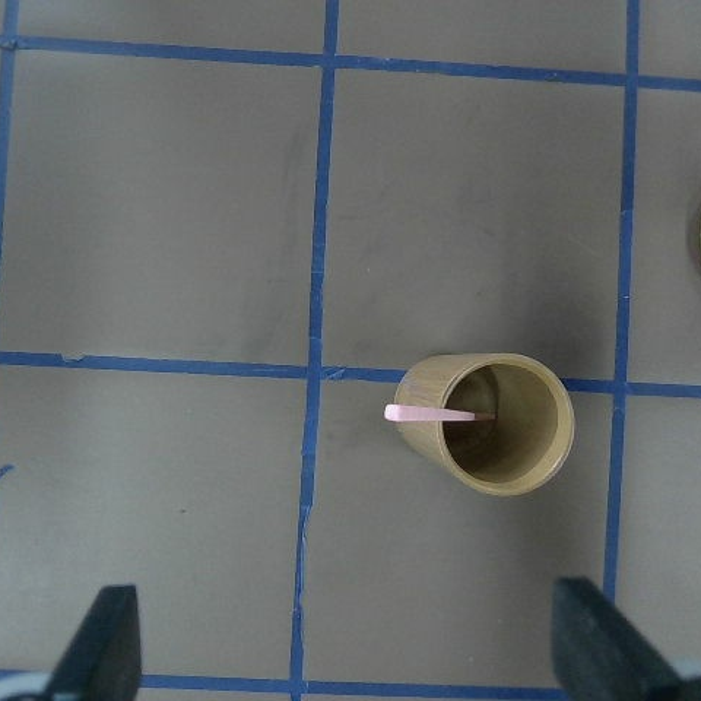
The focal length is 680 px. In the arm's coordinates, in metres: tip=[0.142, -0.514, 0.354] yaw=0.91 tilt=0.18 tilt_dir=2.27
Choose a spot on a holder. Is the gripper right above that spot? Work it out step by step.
Holder: pixel (522, 435)
Where the gripper would land: (291, 459)
Offset right in the picture ≈ 0.152 m
Offset up in the picture ≈ 0.018 m
Picture right, in the arm's axes = (cos(yaw), sin(yaw)) = (cos(0.91), sin(0.91)) = (0.614, 0.790)
Picture up, in the arm's axes = (-sin(yaw), cos(yaw)) = (-0.790, 0.614)
Move = offset right · picture right + offset up · picture up = 0.152 · (0.614, 0.790) + 0.018 · (-0.790, 0.614) = (0.079, 0.131) m
Goal = tip + move = (0.142, -0.514) + (0.079, 0.131) = (0.221, -0.383) m
Distance to move = √(0.079² + 0.131²) = 0.153 m
Lined up (within 0.02 m)? 0.153 ≥ 0.02, so no
